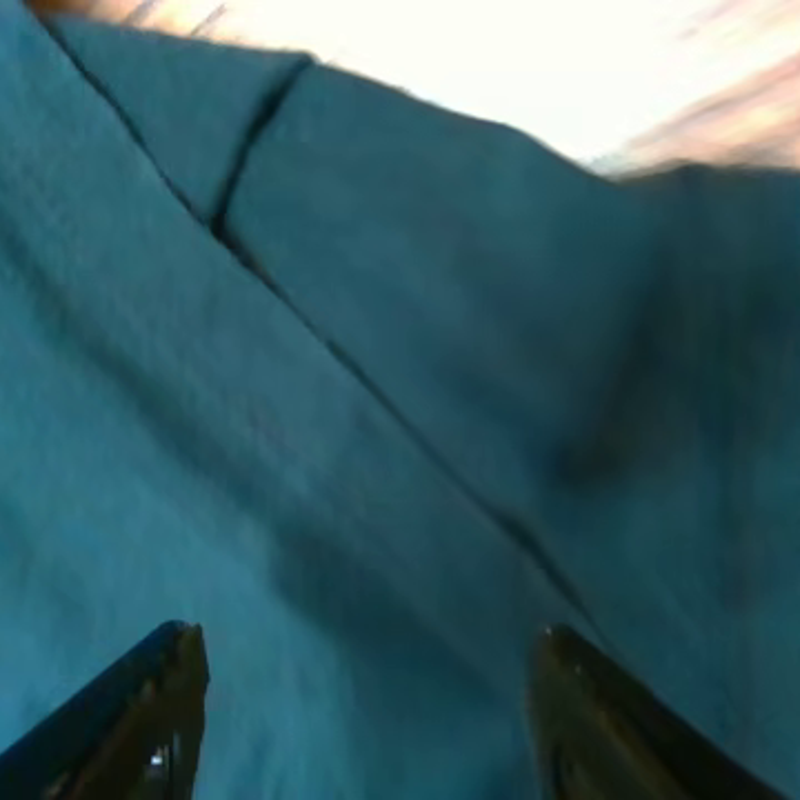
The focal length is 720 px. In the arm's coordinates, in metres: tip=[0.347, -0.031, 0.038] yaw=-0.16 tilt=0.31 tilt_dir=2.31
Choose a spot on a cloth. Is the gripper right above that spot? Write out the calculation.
Cloth: at (170, 334)
Where the gripper would land: (422, 523)
Error right in the picture ≈ -0.052 m
Error up in the picture ≈ 0.034 m
Picture right, in the arm's axes = (cos(yaw), sin(yaw)) = (cos(-0.16), sin(-0.16)) = (0.987, -0.159)
Picture up, in the arm's axes = (-sin(yaw), cos(yaw)) = (0.159, 0.987)
Move = error right × picture right + error up × picture up = -0.052 × (0.987, -0.159) + 0.034 × (0.159, 0.987) = (-0.046, 0.042) m
Goal = tip + move = (0.347, -0.031) + (-0.046, 0.042) = (0.301, 0.011) m
Distance to move = √((-0.046)² + 0.042²) = 0.062 m
Lined up (within 0.02 m)? 0.062 ≥ 0.02, so no
